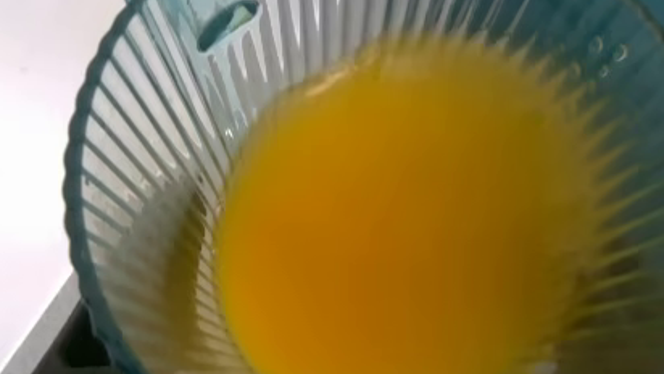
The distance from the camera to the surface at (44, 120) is 362 mm.
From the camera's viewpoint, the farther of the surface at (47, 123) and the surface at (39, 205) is the surface at (39, 205).
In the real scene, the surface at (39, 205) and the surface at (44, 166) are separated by 55 mm, point to point.
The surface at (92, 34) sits 321 mm from the camera.
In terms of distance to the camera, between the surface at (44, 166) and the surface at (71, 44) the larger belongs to the surface at (44, 166).
